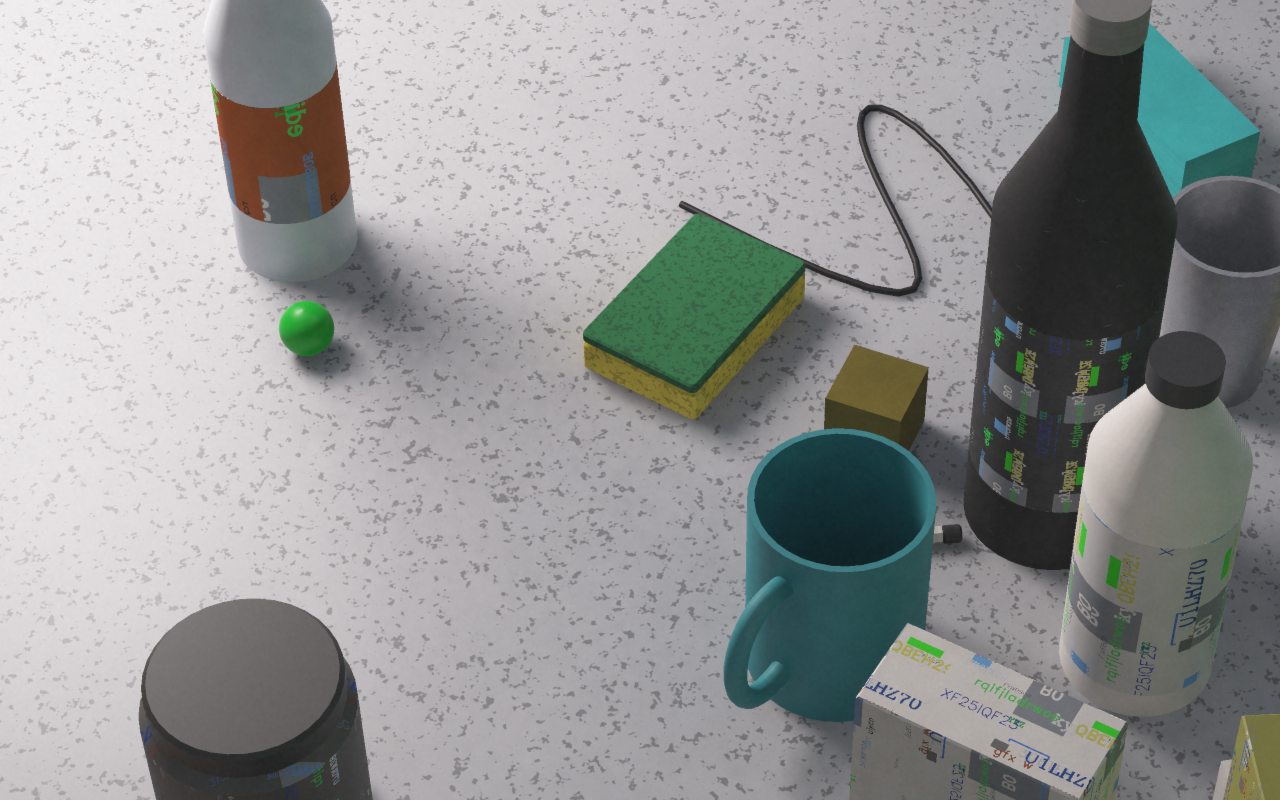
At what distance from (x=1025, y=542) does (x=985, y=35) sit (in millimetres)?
365

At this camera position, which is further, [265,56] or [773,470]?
[265,56]

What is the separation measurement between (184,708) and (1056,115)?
1.374 feet

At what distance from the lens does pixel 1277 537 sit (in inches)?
53.13

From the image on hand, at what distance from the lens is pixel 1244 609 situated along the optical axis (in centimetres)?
132.2

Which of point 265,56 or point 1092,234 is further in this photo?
point 265,56

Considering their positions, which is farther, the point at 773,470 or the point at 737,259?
the point at 737,259

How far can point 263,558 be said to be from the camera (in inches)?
53.18

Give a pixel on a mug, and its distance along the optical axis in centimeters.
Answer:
(821, 605), 122.7 centimeters

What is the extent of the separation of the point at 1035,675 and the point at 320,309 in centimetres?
38.5

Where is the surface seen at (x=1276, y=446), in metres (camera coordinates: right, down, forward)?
(0.296, 0.022, 1.387)

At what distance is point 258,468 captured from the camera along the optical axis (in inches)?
54.63

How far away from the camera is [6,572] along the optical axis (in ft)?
4.421

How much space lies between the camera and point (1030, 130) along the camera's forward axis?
1.536 m

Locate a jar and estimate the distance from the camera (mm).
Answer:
[252,708], 1171 mm

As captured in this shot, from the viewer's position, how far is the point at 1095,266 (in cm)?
120.0

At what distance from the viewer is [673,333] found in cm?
140.8

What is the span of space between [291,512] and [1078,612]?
1.195 feet

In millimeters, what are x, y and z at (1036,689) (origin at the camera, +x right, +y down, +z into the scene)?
(144, 105, 1079)
